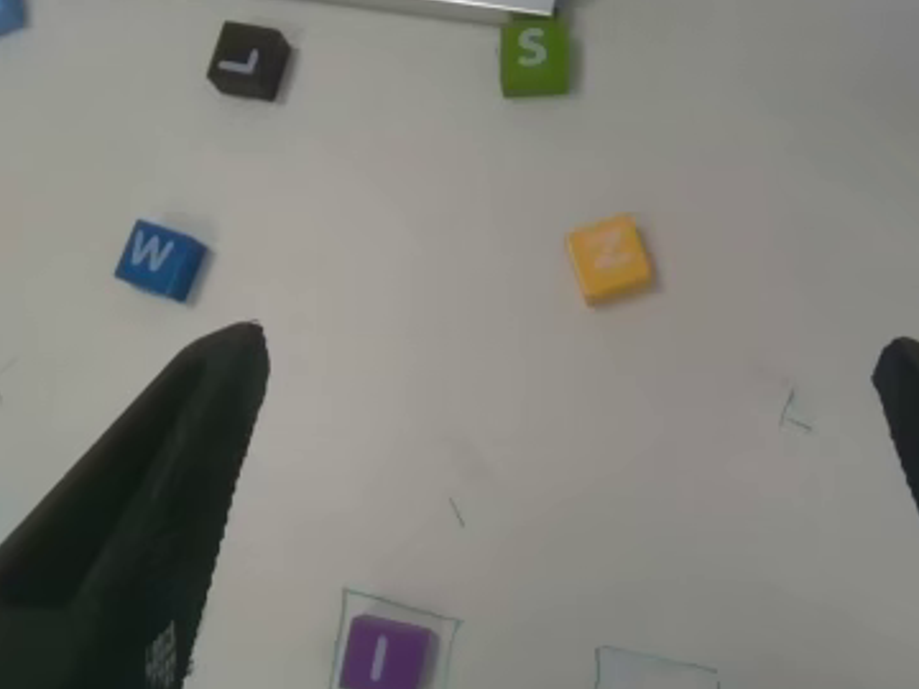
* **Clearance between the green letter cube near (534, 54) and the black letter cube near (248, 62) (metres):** 0.10 metres
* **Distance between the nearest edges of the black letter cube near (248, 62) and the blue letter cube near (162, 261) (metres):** 0.07 metres
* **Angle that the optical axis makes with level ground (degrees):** 74 degrees
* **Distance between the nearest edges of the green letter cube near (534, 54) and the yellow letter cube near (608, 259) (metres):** 0.07 metres
